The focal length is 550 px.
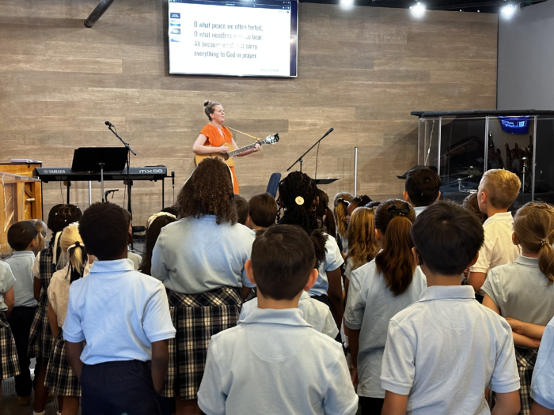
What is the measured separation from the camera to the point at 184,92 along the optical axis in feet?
26.4

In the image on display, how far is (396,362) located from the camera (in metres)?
1.37

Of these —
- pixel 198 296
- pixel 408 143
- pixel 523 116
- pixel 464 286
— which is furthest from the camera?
pixel 408 143

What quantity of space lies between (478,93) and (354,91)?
2.23 m

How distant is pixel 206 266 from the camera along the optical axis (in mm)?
2137

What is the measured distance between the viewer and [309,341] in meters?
1.23

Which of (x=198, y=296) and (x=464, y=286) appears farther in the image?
(x=198, y=296)

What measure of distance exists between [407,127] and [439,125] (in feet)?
3.18

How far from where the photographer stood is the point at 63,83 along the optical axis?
7.60 m

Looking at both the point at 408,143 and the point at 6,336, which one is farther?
the point at 408,143

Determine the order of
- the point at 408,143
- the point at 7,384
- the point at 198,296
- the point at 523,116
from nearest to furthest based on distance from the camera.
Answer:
the point at 198,296, the point at 7,384, the point at 523,116, the point at 408,143

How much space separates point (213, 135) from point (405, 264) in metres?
4.58

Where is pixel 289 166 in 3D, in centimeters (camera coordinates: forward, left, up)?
(861, -19, 65)

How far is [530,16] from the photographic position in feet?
28.5

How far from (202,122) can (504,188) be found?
6148mm

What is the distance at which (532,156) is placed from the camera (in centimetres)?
748

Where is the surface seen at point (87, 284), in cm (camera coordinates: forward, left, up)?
(179, 62, -25)

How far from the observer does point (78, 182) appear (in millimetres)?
7816

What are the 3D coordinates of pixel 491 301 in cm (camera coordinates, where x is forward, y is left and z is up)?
(196, -77, -34)

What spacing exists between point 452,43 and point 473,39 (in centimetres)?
42

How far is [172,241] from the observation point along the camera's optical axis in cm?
215

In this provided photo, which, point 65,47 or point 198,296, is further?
point 65,47

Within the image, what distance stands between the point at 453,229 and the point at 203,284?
107 cm
